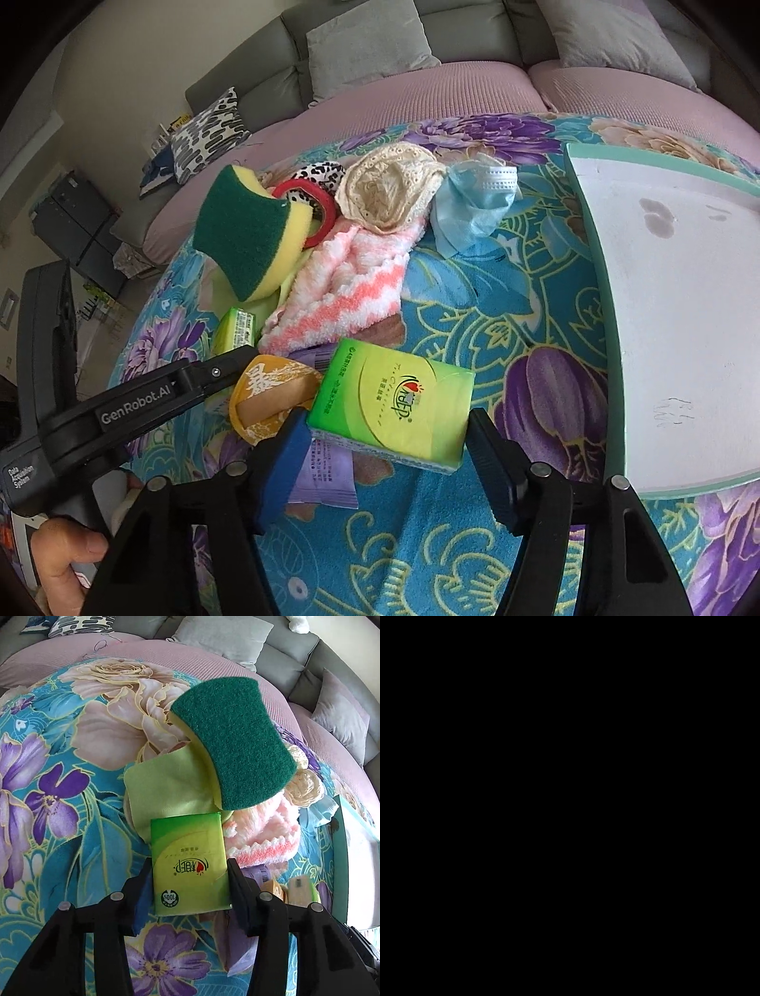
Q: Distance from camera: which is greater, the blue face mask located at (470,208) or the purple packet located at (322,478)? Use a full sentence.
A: Between the blue face mask located at (470,208) and the purple packet located at (322,478), the greater distance from the camera belongs to the blue face mask.
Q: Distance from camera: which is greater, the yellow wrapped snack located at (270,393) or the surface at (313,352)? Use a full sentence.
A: Between the yellow wrapped snack located at (270,393) and the surface at (313,352), the greater distance from the camera belongs to the surface at (313,352).
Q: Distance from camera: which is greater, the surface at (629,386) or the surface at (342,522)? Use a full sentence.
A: Between the surface at (629,386) and the surface at (342,522), the greater distance from the camera belongs to the surface at (342,522).
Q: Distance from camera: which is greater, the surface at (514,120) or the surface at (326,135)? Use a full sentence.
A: Between the surface at (514,120) and the surface at (326,135), the greater distance from the camera belongs to the surface at (326,135).
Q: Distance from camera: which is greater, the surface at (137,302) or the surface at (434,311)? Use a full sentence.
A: Between the surface at (137,302) and the surface at (434,311), the greater distance from the camera belongs to the surface at (137,302).
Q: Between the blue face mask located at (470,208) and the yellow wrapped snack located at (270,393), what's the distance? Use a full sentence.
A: The straight-line distance between the blue face mask located at (470,208) and the yellow wrapped snack located at (270,393) is 15.1cm.
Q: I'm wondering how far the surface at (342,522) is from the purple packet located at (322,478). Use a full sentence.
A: The Euclidean distance from the purple packet located at (322,478) to the surface at (342,522) measures 2.6cm.
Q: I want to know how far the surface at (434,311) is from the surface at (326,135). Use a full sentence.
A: Measured point to point, the surface at (434,311) and the surface at (326,135) are 44.6cm apart.
